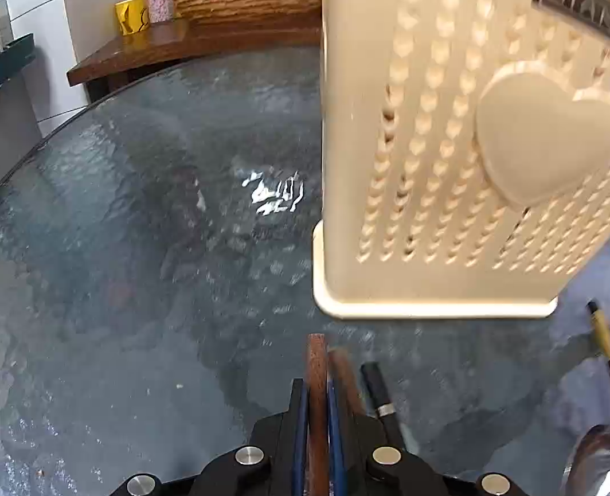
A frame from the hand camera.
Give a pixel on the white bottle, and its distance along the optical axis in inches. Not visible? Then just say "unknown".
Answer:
unknown
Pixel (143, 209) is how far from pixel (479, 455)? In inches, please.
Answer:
9.1
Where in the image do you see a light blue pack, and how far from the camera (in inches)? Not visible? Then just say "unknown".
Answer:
unknown
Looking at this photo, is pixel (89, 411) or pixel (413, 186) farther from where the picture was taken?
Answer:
pixel (89, 411)
